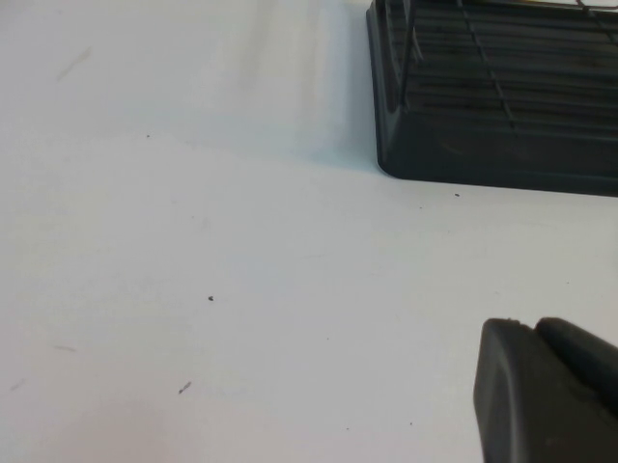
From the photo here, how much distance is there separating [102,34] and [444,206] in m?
0.343

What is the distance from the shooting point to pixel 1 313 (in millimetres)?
302

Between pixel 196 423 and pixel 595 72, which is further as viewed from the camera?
pixel 595 72

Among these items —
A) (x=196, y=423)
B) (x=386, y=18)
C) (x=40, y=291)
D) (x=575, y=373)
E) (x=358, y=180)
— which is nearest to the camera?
(x=575, y=373)

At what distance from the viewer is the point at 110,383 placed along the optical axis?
27.3 cm

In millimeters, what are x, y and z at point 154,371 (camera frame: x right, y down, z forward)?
(-74, 63, 277)

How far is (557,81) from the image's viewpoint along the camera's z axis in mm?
441

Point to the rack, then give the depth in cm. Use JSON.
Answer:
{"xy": [483, 145], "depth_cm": 36.0}

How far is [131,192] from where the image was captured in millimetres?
368

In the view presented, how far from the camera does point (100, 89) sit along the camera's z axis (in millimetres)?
453

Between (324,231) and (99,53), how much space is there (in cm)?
28.0

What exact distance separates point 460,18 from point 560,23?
89mm

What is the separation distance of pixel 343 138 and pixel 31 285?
22.0 centimetres

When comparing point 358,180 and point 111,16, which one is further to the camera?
point 111,16

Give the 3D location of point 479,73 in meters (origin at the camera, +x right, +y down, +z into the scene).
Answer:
(0.128, -0.124, 0.449)

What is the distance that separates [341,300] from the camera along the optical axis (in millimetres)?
307

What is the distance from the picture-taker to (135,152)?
0.397 meters

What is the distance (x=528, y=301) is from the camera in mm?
307
